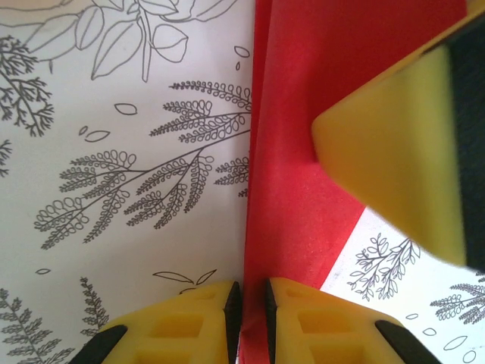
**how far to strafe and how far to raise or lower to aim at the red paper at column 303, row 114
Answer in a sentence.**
Move 0.6 inches right and 2.1 inches up.

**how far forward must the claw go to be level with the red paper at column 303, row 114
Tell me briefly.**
About 0.7 inches.

